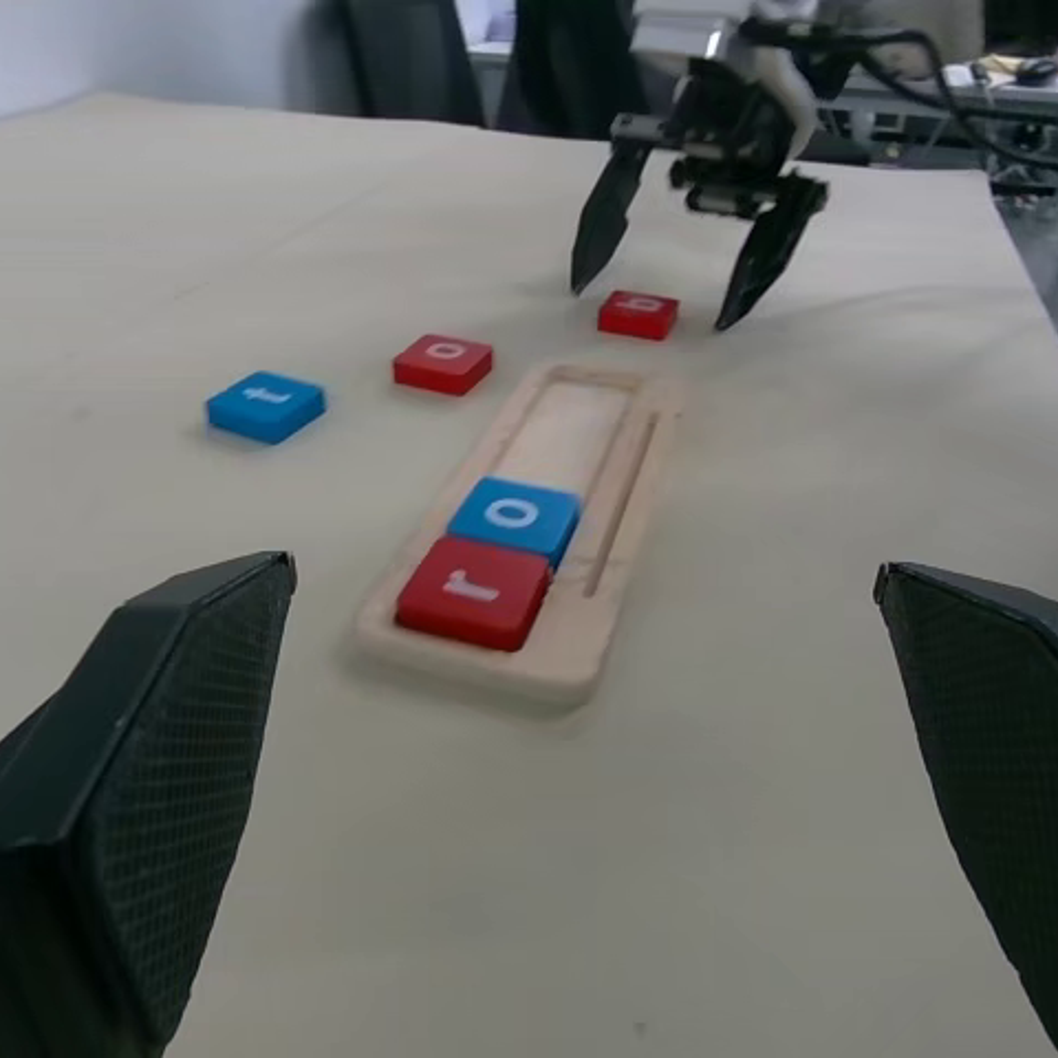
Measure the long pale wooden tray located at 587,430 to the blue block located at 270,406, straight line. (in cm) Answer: ~11.5 centimeters.
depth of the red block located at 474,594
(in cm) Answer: ~22.2 centimeters.
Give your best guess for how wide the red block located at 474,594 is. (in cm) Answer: ~3.4 centimeters.
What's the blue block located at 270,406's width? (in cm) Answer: ~3.5 centimeters.
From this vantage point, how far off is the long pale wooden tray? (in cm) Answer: ~32.2 centimeters.
